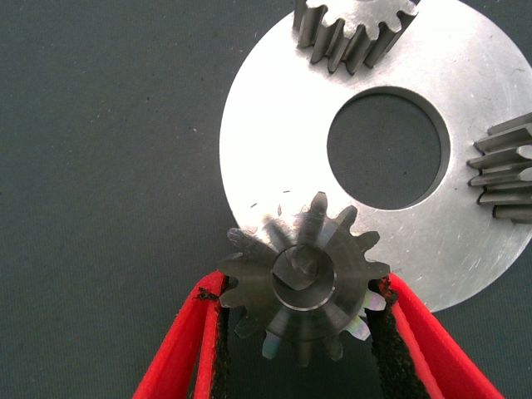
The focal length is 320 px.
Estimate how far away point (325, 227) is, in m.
0.078
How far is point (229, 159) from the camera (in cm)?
13.4
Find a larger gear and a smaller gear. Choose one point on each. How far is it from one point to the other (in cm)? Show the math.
Larger gear: at (320, 278), depth ~ 8.1 cm
Smaller gear: at (352, 32), depth ~ 10.7 cm
Gap in the image plane ~ 7.7 cm
Depth gap = 10.7 - 8.1 = 2.6 cm
Straight-line distance = sqrt(gap in the image plane**2 + depth gap**2) = sqrt(7.7**2 + 2.6**2) = 8.1 cm
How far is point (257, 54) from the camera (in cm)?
13.5
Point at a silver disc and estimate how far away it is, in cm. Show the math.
Location: (453, 64)
Opposite edges: (220, 155), (477, 155)
Size in the image = 477 - 220 = 257 px
Actual size ~ 10.9 cm
Distance from the camera = focal length * actual size / size in the image = 320 * 10.9 / 257 = 13.6 cm
